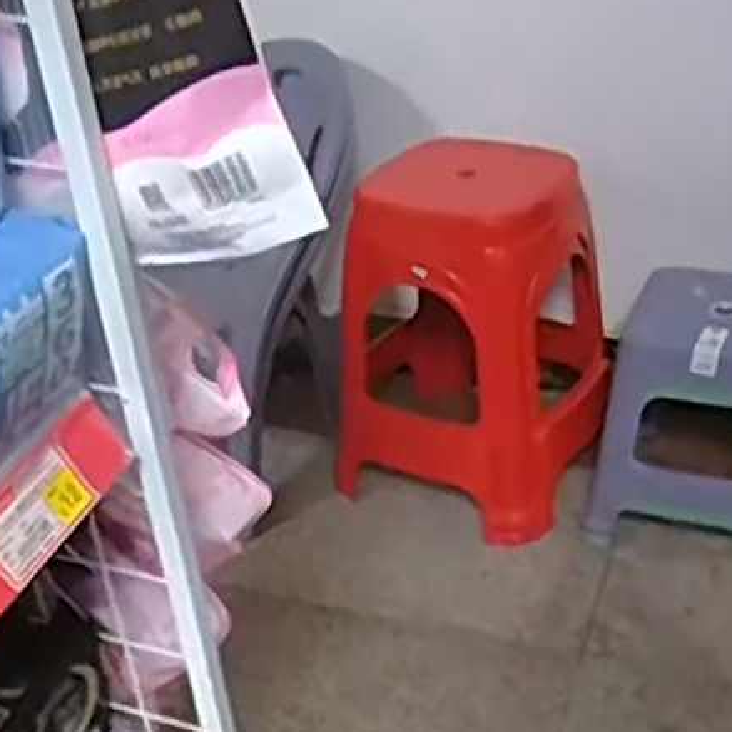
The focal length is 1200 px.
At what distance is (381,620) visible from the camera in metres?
1.539

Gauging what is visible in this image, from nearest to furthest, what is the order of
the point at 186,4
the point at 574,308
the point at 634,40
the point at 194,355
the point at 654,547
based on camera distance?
the point at 186,4
the point at 194,355
the point at 634,40
the point at 654,547
the point at 574,308

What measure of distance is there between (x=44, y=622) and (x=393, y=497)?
101.8 cm

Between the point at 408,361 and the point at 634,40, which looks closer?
the point at 634,40

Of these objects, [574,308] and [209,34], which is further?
[574,308]

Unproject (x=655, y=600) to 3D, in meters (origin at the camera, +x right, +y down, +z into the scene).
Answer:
(0.372, 0.301, 1.536)

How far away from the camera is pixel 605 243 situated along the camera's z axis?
1.794 meters

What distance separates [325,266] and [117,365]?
1.243 meters

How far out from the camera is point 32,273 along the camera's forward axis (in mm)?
539

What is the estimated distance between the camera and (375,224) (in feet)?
4.961

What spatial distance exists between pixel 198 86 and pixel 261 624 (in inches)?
42.85

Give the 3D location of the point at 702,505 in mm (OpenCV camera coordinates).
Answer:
(426, 177, 1518)

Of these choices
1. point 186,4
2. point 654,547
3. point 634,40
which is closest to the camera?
point 186,4

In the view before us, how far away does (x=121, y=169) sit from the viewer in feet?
1.846

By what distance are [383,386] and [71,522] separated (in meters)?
1.313

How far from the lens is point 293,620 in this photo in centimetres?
153.5

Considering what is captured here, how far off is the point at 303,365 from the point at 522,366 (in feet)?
1.634

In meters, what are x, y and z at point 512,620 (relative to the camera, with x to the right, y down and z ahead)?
(0.185, 0.322, 1.513)

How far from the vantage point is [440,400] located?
1.847 m

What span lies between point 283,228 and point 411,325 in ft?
4.428

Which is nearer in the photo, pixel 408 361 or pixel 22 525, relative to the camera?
pixel 22 525

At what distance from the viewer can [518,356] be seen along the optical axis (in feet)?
5.025

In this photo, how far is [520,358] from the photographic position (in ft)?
5.030
